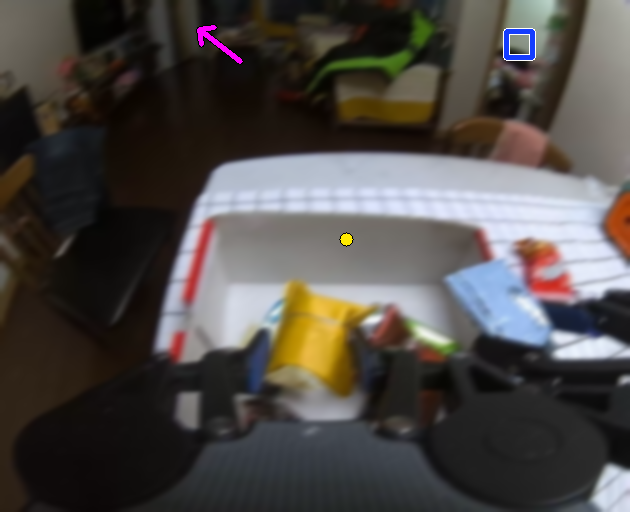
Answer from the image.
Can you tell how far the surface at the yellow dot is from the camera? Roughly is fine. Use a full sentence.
Seen from the camera, the surface at the yellow dot lies at a depth of 31 centimetres.
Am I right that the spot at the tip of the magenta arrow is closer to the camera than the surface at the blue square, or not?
No
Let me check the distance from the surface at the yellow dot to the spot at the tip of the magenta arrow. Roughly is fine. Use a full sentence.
The direct distance between the surface at the yellow dot and the spot at the tip of the magenta arrow works out to 464 centimetres.
